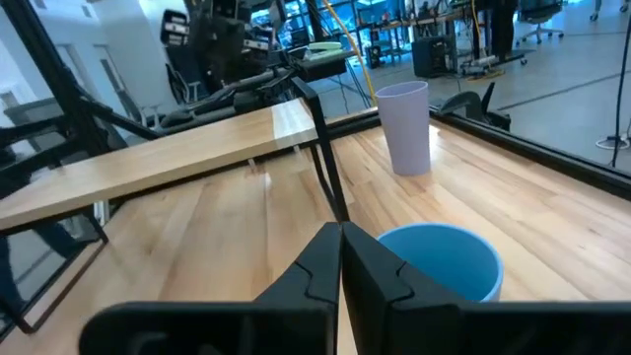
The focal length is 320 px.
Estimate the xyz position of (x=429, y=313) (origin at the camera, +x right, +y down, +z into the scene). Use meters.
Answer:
(0.017, 0.019, 0.045)

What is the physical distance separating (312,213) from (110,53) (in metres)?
4.07

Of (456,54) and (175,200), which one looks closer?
(175,200)

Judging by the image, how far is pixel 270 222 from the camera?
0.48 metres

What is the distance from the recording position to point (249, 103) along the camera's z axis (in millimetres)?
684

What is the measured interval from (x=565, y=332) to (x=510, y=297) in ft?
0.92

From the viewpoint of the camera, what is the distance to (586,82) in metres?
2.63

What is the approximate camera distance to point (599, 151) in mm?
1722

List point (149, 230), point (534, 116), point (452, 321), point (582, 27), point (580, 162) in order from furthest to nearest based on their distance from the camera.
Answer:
1. point (582, 27)
2. point (534, 116)
3. point (149, 230)
4. point (580, 162)
5. point (452, 321)

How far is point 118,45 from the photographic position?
3513mm

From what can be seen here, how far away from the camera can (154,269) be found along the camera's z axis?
44.3 cm

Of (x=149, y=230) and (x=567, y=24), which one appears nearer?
(x=149, y=230)

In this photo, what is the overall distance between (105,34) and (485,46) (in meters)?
4.27

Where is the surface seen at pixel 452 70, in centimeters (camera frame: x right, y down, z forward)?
(169.4, -132.6, 385.9)

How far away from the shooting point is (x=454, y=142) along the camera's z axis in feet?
1.88

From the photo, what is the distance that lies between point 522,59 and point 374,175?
161.49 inches

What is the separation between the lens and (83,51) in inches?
129.60
